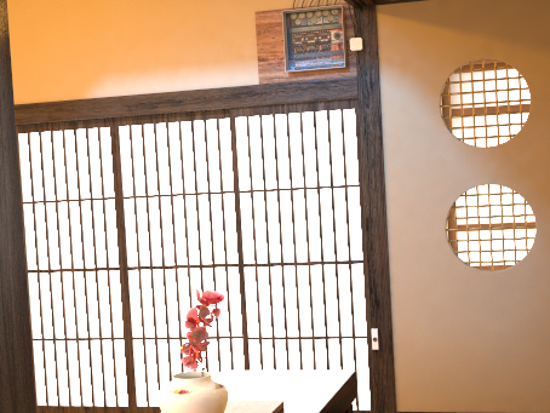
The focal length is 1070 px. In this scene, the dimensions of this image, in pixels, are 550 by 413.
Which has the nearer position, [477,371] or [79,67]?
[477,371]

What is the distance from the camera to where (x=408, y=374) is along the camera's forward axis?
5.33 meters

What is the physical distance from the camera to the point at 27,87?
5.75m

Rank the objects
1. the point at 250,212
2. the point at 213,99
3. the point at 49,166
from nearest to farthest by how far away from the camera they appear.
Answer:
the point at 213,99, the point at 250,212, the point at 49,166

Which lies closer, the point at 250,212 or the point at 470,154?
the point at 470,154

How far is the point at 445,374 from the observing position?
5.29 m

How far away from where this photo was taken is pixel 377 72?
17.3 feet

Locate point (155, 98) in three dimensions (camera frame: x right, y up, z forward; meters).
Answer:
(-0.62, 0.56, 5.57)

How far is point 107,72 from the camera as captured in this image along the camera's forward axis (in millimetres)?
5629

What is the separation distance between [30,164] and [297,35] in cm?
164

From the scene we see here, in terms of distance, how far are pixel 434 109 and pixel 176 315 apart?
3.15 meters

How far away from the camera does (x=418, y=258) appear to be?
5.29 m

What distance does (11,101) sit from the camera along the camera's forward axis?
1624mm

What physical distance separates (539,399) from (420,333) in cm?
63

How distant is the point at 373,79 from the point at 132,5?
1.33 m

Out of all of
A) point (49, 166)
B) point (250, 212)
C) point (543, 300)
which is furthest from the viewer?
point (49, 166)

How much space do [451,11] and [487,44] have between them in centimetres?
23

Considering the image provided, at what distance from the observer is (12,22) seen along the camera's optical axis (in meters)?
5.75

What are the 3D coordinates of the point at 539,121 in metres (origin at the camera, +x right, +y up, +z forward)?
(1.24, 0.40, 5.11)

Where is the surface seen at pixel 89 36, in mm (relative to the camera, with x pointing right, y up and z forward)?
(-983, 896, 5647)

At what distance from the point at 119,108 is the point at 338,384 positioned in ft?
8.43

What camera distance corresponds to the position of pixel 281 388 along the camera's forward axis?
3522 mm

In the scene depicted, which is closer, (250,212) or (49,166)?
(250,212)
